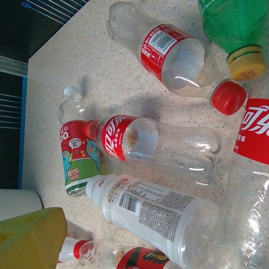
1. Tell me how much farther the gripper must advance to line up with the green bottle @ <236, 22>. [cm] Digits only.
15.1
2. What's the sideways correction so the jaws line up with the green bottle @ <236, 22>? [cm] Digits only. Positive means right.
+6.2
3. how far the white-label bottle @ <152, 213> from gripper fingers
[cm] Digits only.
13.3
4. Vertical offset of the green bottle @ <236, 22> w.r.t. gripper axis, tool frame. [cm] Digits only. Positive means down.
-7.8
